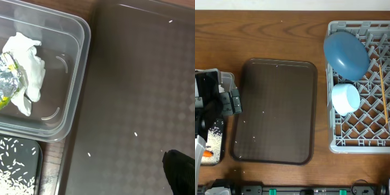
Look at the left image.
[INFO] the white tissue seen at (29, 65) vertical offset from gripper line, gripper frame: 9 millimeters up
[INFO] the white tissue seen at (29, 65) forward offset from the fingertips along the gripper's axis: 155 millimeters
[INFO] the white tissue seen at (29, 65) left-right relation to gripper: left
